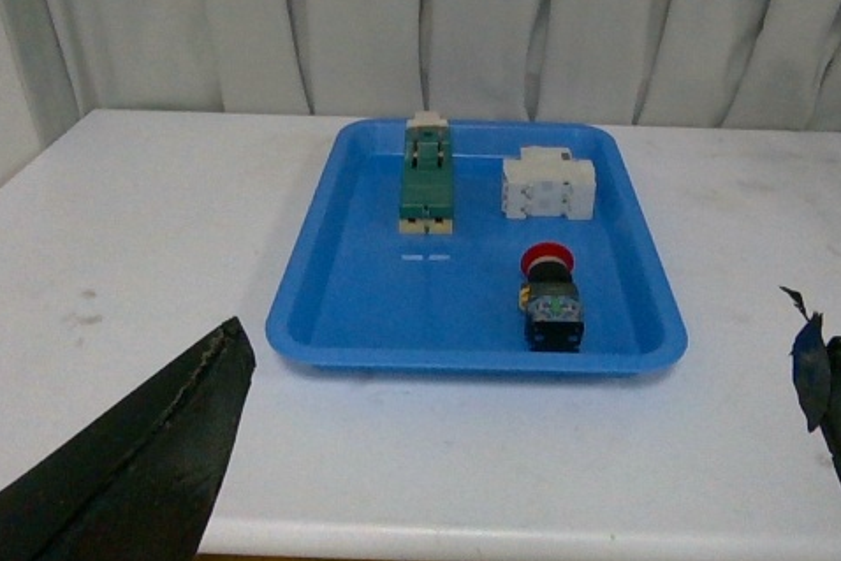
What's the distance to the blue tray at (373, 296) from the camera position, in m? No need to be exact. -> 0.51 metres or so.
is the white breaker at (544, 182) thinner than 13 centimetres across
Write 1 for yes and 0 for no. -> 1
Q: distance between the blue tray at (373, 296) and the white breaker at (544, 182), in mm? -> Approximately 173 millimetres.
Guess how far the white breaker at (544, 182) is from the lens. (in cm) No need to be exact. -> Close to 58 centimetres.
